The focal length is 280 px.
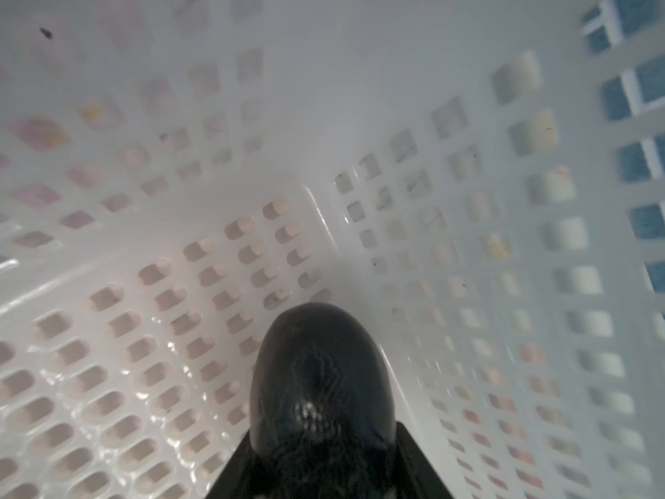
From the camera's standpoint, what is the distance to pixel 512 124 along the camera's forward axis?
0.058 m

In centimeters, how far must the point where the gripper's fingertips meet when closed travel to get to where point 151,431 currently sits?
6.0

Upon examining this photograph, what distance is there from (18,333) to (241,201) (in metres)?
0.076

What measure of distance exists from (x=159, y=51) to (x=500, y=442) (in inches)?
5.47

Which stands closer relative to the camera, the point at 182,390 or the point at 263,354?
the point at 263,354

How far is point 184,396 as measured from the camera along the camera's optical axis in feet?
0.316

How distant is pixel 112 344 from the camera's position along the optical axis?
0.089m

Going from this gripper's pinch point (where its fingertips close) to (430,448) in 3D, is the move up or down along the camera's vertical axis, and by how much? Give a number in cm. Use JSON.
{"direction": "down", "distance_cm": 2.8}

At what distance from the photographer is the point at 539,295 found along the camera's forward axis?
0.067 meters

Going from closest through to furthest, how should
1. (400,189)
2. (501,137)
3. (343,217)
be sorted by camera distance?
(501,137) < (400,189) < (343,217)

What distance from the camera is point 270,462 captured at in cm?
6.4

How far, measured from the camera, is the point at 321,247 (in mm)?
111

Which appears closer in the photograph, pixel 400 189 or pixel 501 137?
pixel 501 137

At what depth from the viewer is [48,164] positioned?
0.188 ft

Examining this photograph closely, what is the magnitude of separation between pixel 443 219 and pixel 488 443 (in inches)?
3.26

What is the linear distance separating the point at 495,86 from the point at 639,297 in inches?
1.88

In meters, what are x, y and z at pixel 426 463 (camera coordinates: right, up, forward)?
(0.025, -0.052, 0.070)

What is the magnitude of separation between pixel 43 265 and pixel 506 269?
129mm

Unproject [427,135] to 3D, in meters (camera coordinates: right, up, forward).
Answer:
(0.022, 0.025, 0.069)

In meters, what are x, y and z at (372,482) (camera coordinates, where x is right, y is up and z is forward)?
(0.010, -0.052, 0.063)

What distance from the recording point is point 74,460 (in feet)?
0.275

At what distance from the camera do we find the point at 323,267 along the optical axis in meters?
0.112

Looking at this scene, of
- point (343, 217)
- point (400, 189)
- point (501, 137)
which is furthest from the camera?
point (343, 217)

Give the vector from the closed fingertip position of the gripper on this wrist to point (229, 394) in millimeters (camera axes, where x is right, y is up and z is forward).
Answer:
(-36, 7, 12)

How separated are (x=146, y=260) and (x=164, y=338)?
0.086ft

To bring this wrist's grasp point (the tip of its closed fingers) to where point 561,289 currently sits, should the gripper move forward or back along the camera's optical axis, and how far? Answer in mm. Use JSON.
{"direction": "back", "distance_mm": 26}
